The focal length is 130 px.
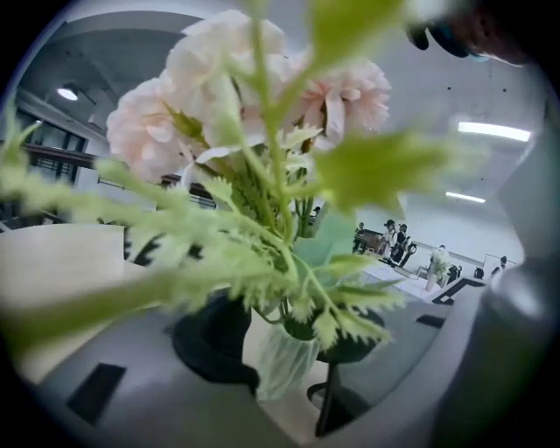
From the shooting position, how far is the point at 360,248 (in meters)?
2.07

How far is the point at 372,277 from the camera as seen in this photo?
0.68 metres

